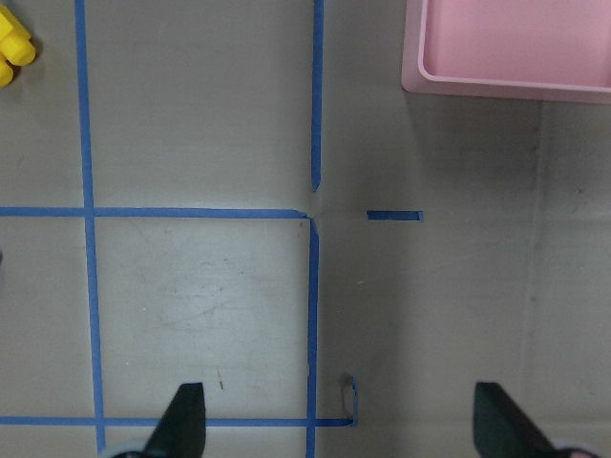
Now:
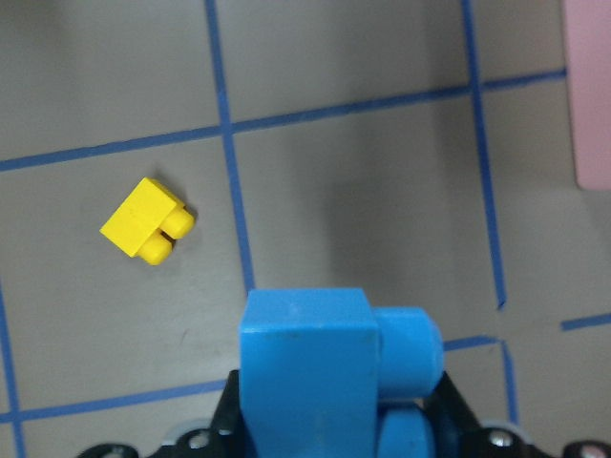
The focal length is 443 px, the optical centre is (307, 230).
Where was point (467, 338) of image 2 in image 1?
[278, 209]
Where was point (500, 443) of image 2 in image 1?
on the gripper
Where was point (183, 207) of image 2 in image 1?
[29, 38]
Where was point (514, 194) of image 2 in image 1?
[342, 82]
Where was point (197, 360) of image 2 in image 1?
[28, 186]
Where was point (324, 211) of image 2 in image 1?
[162, 66]
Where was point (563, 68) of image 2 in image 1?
out of view
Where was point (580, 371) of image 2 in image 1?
[377, 258]
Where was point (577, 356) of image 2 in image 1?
[375, 244]
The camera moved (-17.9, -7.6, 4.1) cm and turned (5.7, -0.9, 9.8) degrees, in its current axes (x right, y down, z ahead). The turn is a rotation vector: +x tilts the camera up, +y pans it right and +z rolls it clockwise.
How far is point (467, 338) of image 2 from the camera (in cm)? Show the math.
Same point in image 1: (278, 209)
Lens distortion: small
Without the rotation = (278, 209) rotated by (-5.7, 0.9, -9.8) degrees = (286, 258)
Parallax in x = 286 - 467 = -181 px
Pixels from centre = 286 - 307 = -21 px
Depth = (focal length × move right - pixels from centre × move ahead) / parallax = (443 × (-17.9) - (-21) × 4.1) / (-181) = (-7929.7 - (-86.1)) / (-181) = -7843.6 / (-181) = 43.3 cm
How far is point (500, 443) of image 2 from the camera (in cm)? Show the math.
Same point in image 1: it moves with the camera, so can't triangulate
Estimated depth ≈ 10.6 cm
